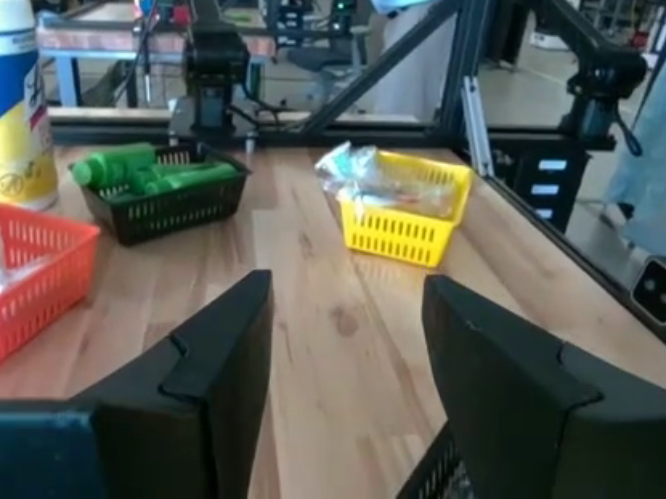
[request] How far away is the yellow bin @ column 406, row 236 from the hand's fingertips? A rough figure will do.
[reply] 376 mm.
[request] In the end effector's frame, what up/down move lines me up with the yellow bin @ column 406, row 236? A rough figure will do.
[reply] Down: 126 mm.
